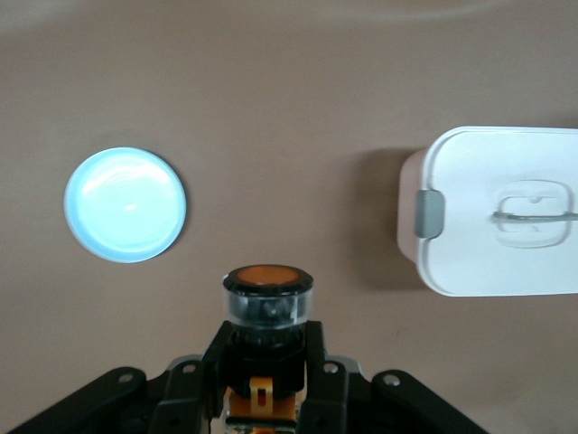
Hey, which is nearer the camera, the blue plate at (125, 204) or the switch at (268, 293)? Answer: The switch, it seems.
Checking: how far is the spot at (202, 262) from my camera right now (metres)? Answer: Somewhere near 0.60 metres.
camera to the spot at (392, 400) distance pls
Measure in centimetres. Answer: Depth: 10 centimetres.
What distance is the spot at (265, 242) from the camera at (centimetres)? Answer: The camera is 61 centimetres from the spot at (265, 242).
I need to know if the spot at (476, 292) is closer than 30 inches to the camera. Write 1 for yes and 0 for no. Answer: 1
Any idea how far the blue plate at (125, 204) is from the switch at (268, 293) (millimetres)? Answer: My estimate is 516 millimetres.
